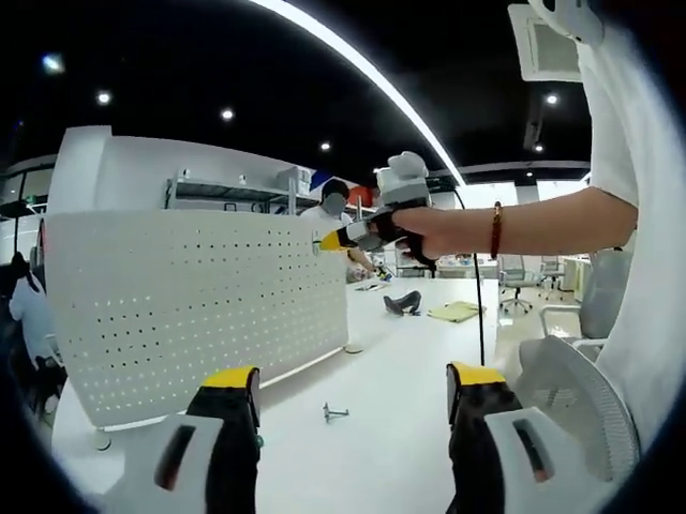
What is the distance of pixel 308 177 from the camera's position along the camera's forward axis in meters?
3.162

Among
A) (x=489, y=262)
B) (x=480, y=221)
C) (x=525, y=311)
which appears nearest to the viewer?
(x=480, y=221)

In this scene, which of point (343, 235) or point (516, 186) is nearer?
point (343, 235)

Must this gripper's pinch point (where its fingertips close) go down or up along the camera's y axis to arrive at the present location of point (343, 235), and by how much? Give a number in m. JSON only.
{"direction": "up", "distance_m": 0.089}

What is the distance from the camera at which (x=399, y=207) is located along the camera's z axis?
288 mm

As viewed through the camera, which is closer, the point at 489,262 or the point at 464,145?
the point at 489,262

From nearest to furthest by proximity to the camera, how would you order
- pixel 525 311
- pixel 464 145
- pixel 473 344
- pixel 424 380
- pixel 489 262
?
pixel 424 380
pixel 473 344
pixel 525 311
pixel 489 262
pixel 464 145

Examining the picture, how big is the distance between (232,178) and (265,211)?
71.3 centimetres

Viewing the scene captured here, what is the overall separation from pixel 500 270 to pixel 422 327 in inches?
124.76

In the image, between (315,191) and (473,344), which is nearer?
(473,344)

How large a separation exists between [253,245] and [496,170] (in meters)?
5.602

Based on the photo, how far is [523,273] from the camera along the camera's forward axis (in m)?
2.858

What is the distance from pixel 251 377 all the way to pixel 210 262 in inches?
12.98

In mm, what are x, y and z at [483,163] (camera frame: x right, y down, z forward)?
(2962, -2162, 3974)

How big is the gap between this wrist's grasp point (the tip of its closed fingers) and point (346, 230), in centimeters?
21.4

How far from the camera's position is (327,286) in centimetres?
58.8

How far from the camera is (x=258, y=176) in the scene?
3018 millimetres

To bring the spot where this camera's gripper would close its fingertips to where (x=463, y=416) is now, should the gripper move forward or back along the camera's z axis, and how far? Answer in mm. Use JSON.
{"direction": "back", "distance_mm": 63}

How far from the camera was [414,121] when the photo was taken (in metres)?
2.262

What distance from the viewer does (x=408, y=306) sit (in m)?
1.025

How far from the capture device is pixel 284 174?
3051mm

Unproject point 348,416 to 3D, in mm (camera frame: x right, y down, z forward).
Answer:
(0, 271, 332)

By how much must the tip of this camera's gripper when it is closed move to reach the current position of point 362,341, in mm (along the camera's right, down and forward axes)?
(48, 201, 566)

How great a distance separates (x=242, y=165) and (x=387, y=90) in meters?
2.203

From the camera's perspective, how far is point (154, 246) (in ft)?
0.866

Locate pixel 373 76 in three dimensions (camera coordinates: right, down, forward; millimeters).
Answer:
(217, -1616, 1475)

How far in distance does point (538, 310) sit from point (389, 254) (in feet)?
10.782
